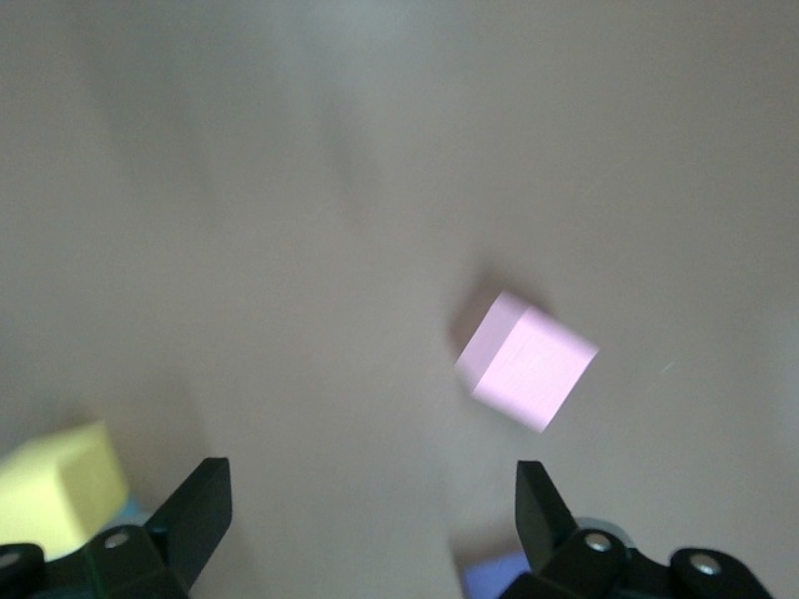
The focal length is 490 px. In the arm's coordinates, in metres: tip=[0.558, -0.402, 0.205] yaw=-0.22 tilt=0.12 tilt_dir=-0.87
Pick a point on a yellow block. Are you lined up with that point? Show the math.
Yellow block: pixel (63, 483)
Spot straight below the gripper: (364, 342)
Error right in the picture ≈ -0.203 m
Error up in the picture ≈ -0.075 m
Picture right, in the arm's axes = (cos(yaw), sin(yaw)) = (cos(-0.22), sin(-0.22)) = (0.976, -0.218)
Picture up, in the arm's axes = (-sin(yaw), cos(yaw)) = (0.218, 0.976)
Move = error right · picture right + error up · picture up = -0.203 · (0.976, -0.218) + (-0.075) · (0.218, 0.976) = (-0.214, -0.029) m
Goal = tip + move = (0.558, -0.402) + (-0.214, -0.029) = (0.344, -0.431) m
Length of the move = √((-0.214)² + (-0.029)²) = 0.216 m
Lined up (within 0.02 m)? 0.216 ≥ 0.02, so no
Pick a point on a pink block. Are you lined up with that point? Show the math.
Pink block: pixel (522, 362)
Spot straight below the gripper: (364, 342)
Error right in the picture ≈ 0.103 m
Error up in the picture ≈ -0.003 m
Picture right, in the arm's axes = (cos(yaw), sin(yaw)) = (cos(-0.22), sin(-0.22)) = (0.976, -0.218)
Picture up, in the arm's axes = (-sin(yaw), cos(yaw)) = (0.218, 0.976)
Move = error right · picture right + error up · picture up = 0.103 · (0.976, -0.218) + (-0.003) · (0.218, 0.976) = (0.100, -0.025) m
Goal = tip + move = (0.558, -0.402) + (0.100, -0.025) = (0.658, -0.427) m
Length of the move = √(0.100² + (-0.025)²) = 0.103 m
Lined up (within 0.02 m)? 0.103 ≥ 0.02, so no
